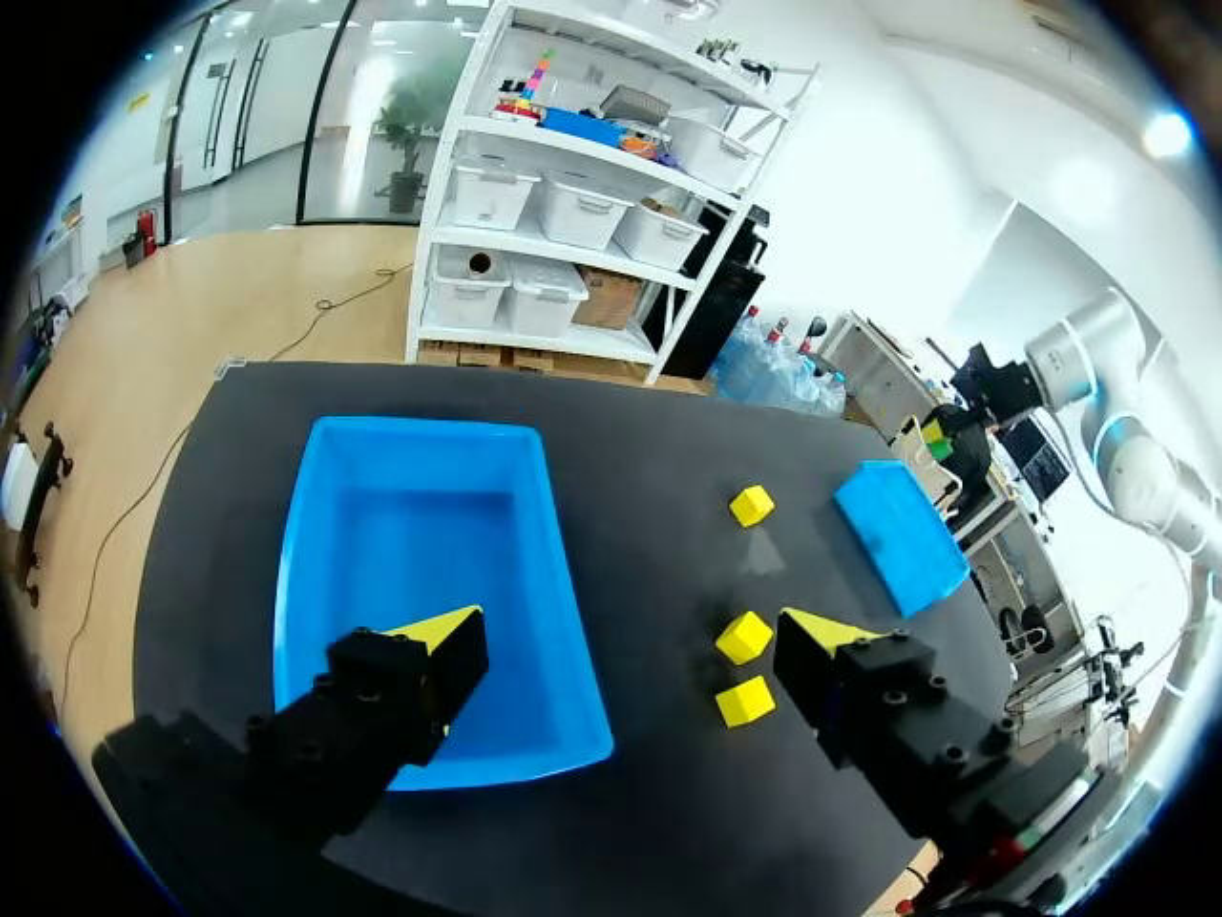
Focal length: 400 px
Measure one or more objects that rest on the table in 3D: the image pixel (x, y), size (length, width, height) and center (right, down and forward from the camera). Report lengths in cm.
yellow cube: [747, 702], [3.2, 2.9, 3.1], [9.9, 18.9, 25.6] cm

